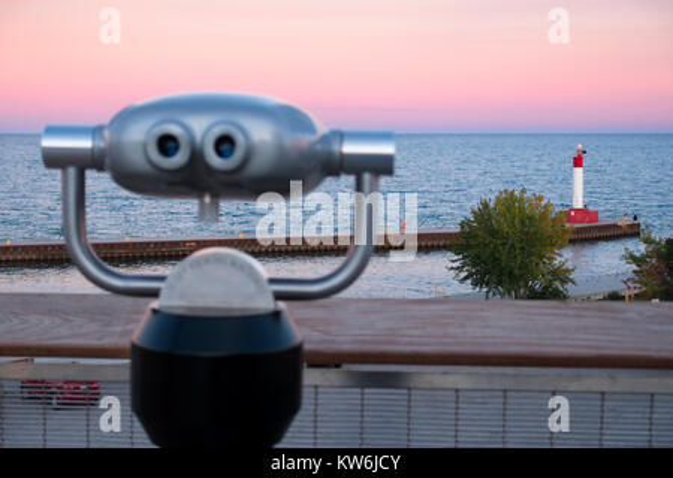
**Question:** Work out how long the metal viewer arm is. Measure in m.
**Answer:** 0.51 m

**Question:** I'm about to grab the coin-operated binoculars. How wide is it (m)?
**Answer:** 0.54 m

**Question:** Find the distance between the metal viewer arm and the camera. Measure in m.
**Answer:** 2.06 m

